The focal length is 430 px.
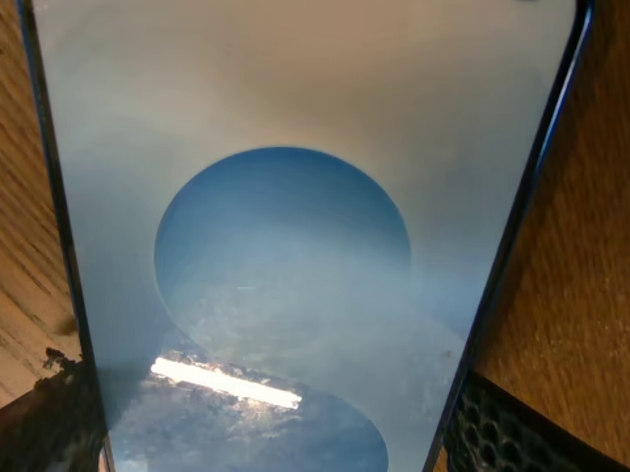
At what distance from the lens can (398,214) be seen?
0.07 metres

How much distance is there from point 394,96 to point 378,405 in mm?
61

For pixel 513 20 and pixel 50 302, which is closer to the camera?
pixel 513 20

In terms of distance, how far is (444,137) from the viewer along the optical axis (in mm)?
67

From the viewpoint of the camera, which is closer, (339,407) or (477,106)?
(477,106)

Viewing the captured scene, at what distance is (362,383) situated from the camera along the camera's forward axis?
86 millimetres

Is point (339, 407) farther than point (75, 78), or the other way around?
point (339, 407)

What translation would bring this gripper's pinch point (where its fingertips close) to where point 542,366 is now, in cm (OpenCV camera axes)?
(5.9, -0.5, 0.4)

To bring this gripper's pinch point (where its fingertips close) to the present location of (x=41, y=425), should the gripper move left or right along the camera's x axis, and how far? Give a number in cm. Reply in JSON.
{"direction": "left", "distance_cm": 3.7}

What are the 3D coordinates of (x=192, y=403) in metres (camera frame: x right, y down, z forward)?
(-0.025, 0.034, 0.085)

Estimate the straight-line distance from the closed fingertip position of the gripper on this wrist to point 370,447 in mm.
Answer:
25

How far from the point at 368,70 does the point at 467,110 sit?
0.055 ft

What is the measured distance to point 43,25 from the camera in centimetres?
6.0

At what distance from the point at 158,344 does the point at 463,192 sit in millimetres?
61

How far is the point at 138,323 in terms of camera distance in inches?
3.06

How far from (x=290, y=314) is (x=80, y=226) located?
4.0 cm

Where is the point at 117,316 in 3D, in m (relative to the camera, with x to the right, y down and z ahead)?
(-0.037, 0.015, 0.077)

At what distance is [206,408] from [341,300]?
0.123ft

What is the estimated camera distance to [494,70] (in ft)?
0.21

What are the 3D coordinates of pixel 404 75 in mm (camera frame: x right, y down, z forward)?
(13, -23, 62)

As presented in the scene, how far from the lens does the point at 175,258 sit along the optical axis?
0.07m

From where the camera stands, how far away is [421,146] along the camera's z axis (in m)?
0.07

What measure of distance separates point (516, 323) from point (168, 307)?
0.07 m

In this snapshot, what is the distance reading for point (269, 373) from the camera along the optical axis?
0.08m
